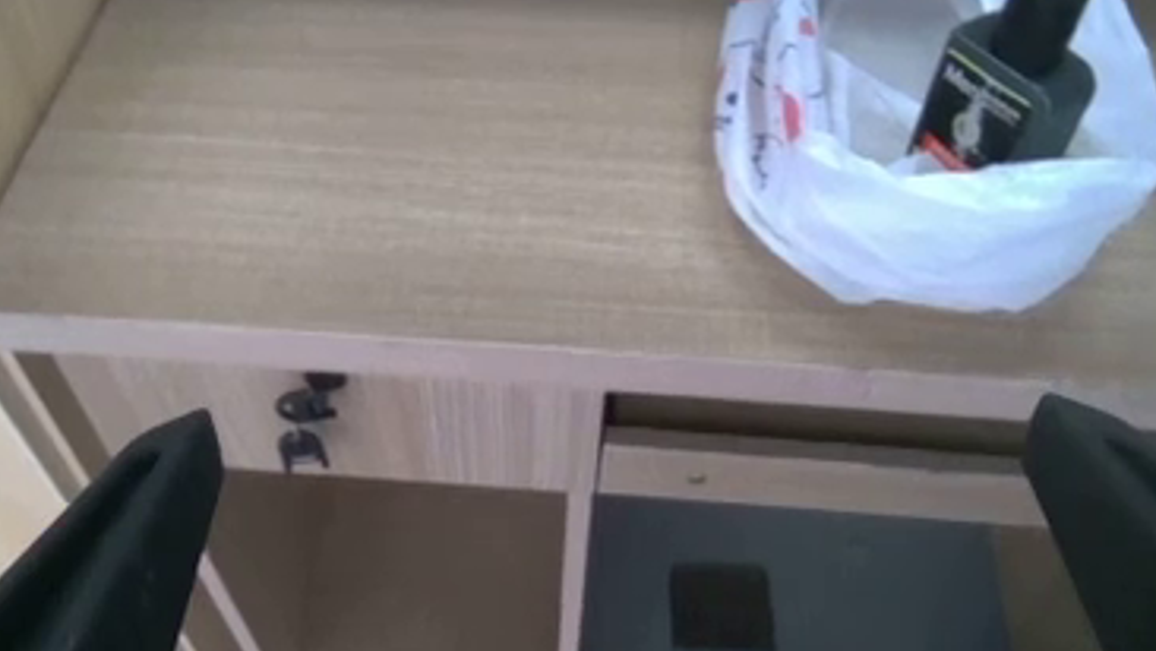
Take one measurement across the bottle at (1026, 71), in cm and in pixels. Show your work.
Real size ≈ 6.2 cm
Opposite edges: (949, 43), (1091, 95)
Apparent size = √((1091 − 949)² + (95 − 43)²) = 151 px
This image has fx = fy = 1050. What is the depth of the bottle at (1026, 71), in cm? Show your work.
Distance = focal length × real size / apparent size = 1050 × 6.2 / 151 = 43.1 cm
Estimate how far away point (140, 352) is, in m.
0.49
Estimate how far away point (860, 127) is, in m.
0.55
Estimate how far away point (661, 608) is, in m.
1.17
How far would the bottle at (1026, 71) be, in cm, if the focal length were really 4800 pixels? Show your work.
Distance = focal length × real size / apparent size = 4800 × 6.2 / 151 = 197.1 cm
